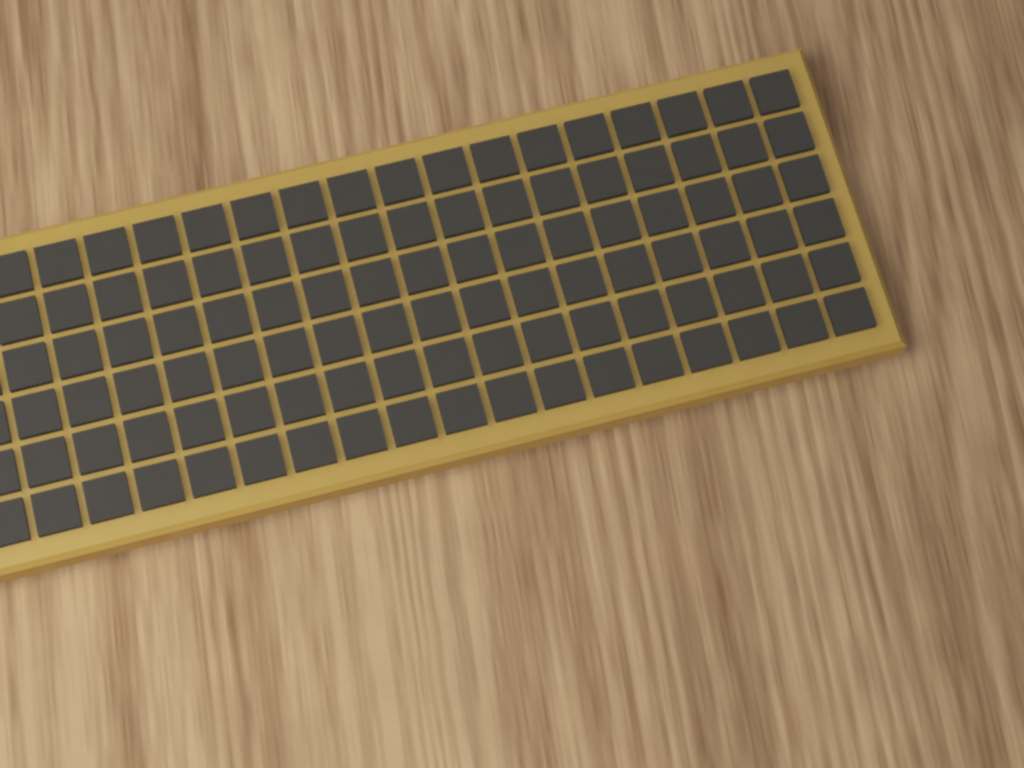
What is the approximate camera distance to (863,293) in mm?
721

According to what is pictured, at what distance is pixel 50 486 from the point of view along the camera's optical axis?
0.695 metres

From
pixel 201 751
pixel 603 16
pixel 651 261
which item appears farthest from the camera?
pixel 603 16

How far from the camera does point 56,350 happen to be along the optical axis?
708 millimetres

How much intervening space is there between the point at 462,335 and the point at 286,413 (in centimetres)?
7.2

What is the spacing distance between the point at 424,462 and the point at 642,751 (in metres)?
0.131

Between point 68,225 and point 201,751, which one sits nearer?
point 201,751

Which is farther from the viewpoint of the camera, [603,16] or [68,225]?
[603,16]

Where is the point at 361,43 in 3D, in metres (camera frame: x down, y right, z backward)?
(-0.138, -0.061, -0.769)

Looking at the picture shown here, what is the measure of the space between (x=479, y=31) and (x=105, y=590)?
10.56 inches

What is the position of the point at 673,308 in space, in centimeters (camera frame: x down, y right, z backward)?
(-2.9, 6.1, -71.8)

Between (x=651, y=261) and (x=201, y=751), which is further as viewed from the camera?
(x=651, y=261)

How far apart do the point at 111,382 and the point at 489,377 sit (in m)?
0.141

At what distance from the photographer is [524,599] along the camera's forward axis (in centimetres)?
69.9

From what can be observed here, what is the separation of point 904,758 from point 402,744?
181 millimetres

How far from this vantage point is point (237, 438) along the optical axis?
702 mm

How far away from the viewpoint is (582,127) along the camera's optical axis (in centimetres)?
74.0

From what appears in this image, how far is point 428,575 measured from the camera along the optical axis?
0.701 m

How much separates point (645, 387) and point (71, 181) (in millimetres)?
240

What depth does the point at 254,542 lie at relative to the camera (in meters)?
0.704

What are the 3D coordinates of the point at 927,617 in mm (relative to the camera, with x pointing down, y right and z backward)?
(86, 153, -700)

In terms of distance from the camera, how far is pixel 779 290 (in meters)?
0.721

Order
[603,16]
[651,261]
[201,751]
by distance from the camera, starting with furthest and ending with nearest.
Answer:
[603,16], [651,261], [201,751]
